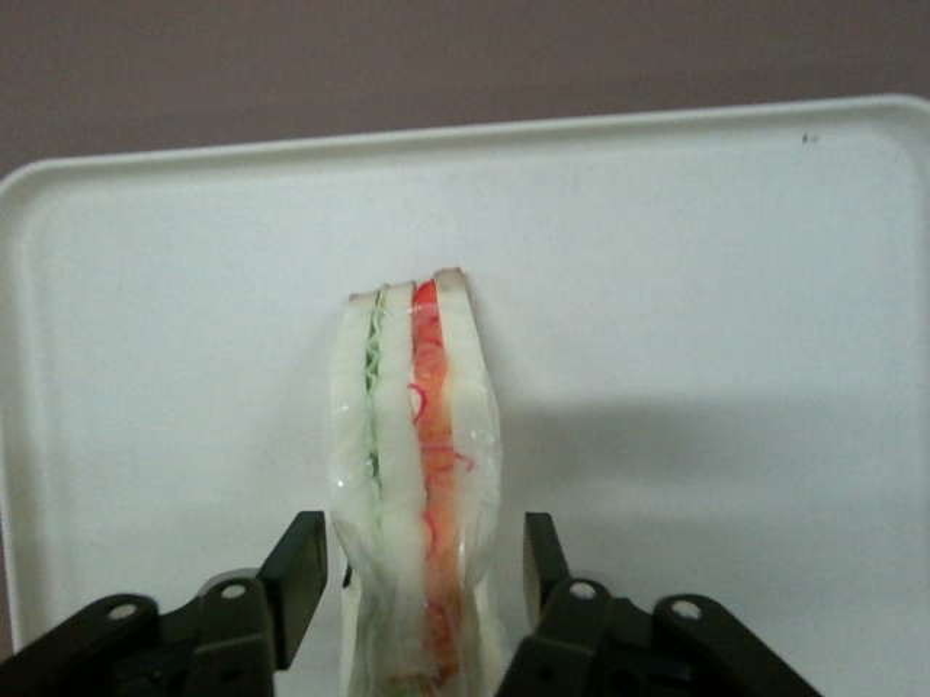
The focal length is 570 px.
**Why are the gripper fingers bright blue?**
They're black, not blue.

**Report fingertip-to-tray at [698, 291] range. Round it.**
Approximately 14 centimetres.

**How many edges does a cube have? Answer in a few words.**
Twelve edges

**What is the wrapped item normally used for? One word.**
Eating

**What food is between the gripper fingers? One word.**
Sandwich

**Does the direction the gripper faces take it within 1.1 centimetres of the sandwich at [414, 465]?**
Nope.

